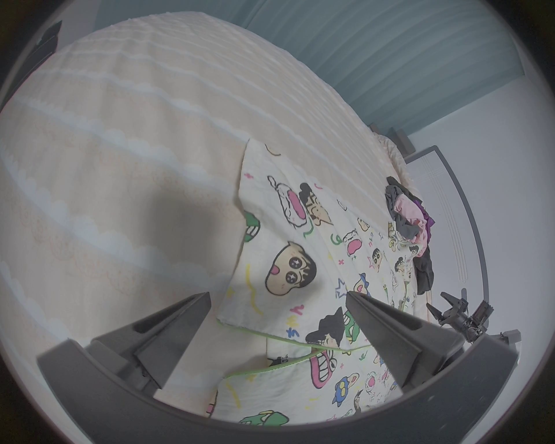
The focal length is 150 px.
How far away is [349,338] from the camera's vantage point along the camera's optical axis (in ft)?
0.487

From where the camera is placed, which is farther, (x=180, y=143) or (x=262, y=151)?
(x=262, y=151)

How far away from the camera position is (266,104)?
0.686 feet

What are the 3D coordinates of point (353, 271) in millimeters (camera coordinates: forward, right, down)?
(193, 108, 70)

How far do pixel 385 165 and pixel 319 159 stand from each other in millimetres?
686

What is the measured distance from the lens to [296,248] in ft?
0.461

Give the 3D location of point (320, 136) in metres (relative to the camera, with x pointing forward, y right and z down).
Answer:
(0.281, 0.090, -0.178)

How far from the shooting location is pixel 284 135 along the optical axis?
0.670 feet

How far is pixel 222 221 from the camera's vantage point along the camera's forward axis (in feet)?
0.382

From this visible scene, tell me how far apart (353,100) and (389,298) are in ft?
4.722

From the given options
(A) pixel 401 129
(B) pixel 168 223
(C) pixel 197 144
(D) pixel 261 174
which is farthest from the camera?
(A) pixel 401 129

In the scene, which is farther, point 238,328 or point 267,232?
point 267,232

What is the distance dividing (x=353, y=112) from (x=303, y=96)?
641 millimetres

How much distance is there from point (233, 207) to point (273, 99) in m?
0.239

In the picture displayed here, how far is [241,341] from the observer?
0.306 feet

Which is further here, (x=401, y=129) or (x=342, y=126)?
(x=401, y=129)

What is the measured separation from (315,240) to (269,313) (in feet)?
0.287

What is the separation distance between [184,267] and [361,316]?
11.6 centimetres

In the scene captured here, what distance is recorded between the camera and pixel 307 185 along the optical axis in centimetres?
19.4

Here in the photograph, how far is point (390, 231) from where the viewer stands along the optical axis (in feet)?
1.176

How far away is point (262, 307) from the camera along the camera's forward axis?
0.106 metres

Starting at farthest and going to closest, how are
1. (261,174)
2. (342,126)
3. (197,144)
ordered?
(342,126) → (261,174) → (197,144)

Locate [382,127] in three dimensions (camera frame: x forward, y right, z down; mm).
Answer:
(1176, 1078, -974)
